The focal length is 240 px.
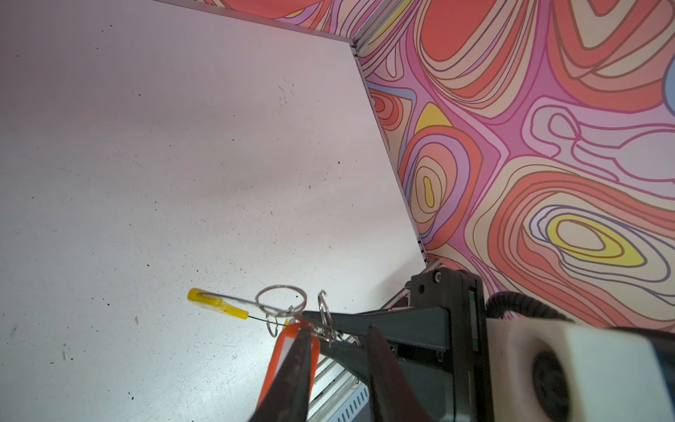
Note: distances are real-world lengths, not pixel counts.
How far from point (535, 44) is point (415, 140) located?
32.8 centimetres

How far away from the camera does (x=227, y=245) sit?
0.417 meters

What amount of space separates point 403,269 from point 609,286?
427 mm

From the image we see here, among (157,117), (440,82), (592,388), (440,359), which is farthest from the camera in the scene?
(440,82)

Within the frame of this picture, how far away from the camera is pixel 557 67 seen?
0.477 meters

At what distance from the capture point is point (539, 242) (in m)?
0.569

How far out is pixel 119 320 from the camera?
1.043ft

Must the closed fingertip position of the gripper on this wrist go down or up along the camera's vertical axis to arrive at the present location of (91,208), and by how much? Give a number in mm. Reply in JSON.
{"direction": "up", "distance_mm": 50}

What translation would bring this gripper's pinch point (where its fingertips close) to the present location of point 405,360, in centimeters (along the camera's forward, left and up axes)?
(2.4, -3.4, -2.1)

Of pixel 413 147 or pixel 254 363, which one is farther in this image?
pixel 413 147

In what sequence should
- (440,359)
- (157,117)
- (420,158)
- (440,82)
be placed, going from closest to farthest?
(440,359) → (157,117) → (440,82) → (420,158)

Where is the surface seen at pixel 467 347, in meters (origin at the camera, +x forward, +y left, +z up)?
(0.124, -0.067, -0.069)

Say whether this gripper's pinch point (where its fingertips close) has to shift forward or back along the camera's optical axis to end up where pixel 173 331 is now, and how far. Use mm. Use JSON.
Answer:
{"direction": "forward", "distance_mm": 255}

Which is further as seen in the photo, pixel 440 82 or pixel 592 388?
pixel 440 82

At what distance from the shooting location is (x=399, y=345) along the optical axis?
0.151 metres

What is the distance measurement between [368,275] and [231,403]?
0.353 m

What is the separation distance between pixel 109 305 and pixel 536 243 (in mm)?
829

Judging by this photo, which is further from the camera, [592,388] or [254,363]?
[254,363]

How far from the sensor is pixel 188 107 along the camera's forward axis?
0.428m

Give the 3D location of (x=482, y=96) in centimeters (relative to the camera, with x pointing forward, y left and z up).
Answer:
(58.3, -35.4, 25.6)

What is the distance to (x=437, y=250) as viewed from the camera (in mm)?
781

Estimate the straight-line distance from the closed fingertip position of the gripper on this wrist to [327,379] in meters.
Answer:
0.463

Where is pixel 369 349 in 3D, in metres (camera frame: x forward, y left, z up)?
(0.086, -0.011, -0.048)

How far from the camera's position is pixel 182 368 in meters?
0.346

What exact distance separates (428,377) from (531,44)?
661 millimetres

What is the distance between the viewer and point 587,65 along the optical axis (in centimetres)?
44.7

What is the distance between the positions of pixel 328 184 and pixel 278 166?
131 millimetres
